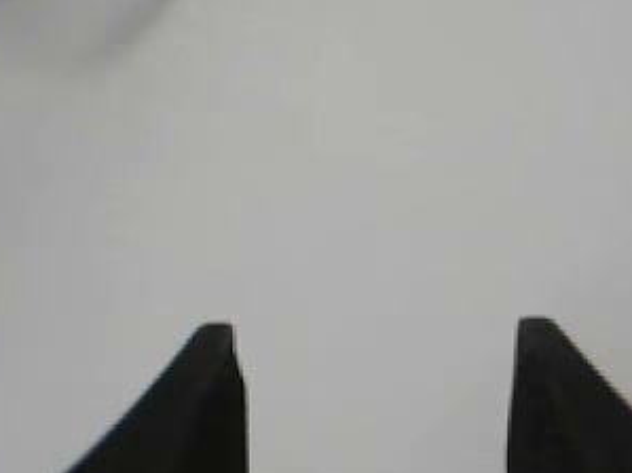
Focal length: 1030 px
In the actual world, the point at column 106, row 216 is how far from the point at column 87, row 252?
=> 1.6 centimeters
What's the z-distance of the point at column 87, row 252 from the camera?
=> 38.6 centimeters
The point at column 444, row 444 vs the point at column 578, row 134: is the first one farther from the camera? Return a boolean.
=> False
